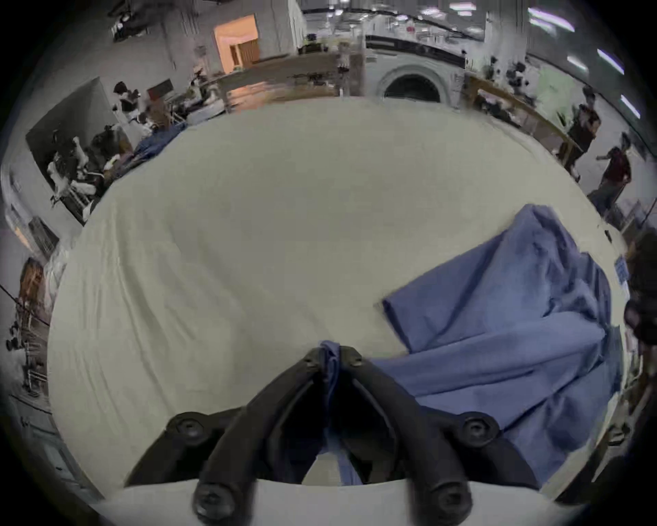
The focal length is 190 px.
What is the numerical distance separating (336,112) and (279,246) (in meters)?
0.427

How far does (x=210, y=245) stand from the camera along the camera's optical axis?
0.197 m

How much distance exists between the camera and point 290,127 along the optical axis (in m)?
0.353

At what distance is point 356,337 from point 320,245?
0.304 ft

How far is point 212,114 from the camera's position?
6.970 ft

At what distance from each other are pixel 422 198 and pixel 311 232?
0.484 ft

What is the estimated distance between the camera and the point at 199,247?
0.197m

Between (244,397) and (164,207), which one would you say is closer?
(244,397)

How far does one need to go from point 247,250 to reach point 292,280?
0.062 m

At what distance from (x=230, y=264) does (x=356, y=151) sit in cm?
25.2

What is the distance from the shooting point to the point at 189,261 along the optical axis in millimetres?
188

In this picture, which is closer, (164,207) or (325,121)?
(164,207)

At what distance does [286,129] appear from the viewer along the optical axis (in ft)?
1.148

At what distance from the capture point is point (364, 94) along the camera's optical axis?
0.766m

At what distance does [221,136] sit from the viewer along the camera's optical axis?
0.378 m

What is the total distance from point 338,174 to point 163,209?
11.56 inches

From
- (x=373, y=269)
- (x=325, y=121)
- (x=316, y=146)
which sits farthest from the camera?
(x=325, y=121)

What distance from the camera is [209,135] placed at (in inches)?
15.78

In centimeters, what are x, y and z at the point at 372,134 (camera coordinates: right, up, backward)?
(8.3, 24.8, -31.6)

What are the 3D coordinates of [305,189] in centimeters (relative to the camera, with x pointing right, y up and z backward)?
(-3.0, 9.3, -23.3)

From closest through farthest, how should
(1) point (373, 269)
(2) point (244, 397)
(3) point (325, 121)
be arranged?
1. (2) point (244, 397)
2. (1) point (373, 269)
3. (3) point (325, 121)

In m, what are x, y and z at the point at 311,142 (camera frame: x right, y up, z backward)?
(-0.032, 0.215, -0.303)

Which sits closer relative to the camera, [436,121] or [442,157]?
[442,157]
